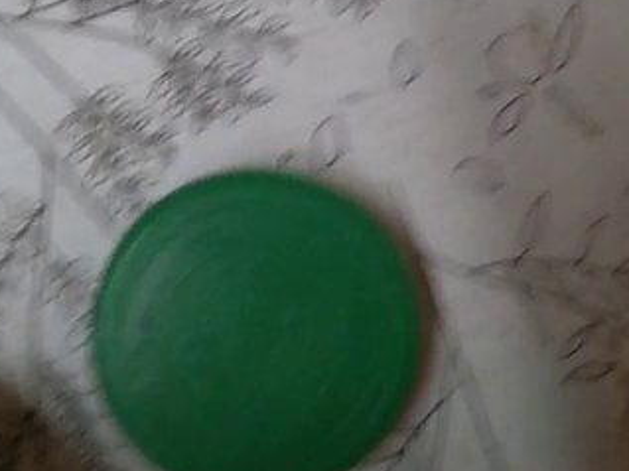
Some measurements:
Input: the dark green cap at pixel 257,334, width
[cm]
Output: 4.1 centimetres
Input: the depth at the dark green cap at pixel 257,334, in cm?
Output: 9.7 centimetres
